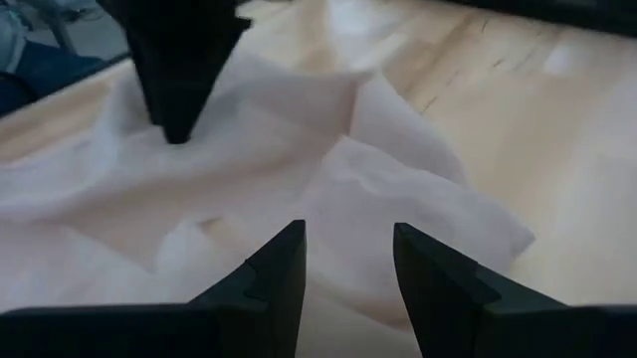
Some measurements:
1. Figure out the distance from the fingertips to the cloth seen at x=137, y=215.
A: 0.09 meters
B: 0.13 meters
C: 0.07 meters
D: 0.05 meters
B
